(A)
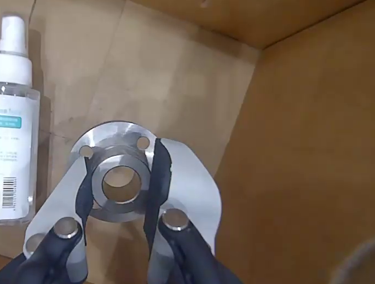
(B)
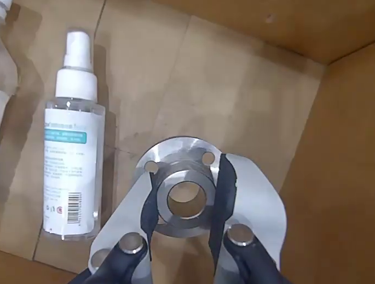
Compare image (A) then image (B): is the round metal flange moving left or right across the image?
Right.
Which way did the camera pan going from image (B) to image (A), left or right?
Right.
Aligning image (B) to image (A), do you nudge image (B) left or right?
Left.
